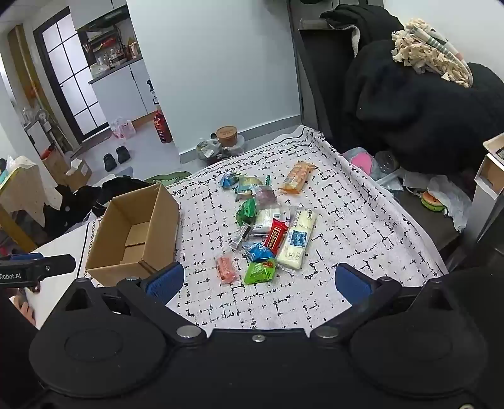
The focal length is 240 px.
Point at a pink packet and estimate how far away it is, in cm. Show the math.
Pixel: (227, 269)
Edges: (220, 256), (231, 283)
Apparent span = sqrt((231 - 220)^2 + (283 - 256)^2) = 29 px
True span: about 5.1 cm
Depth = focal length * true span / apparent span = 240 * 5.1 / 29 = 42.2 cm
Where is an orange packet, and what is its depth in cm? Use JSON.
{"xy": [298, 176], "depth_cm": 49.9}
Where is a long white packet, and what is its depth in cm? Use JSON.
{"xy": [298, 239], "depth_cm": 39.2}
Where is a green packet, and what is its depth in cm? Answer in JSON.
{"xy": [260, 273], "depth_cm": 36.7}
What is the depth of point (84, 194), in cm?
128.8
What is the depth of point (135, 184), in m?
1.220
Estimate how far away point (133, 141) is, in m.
2.041
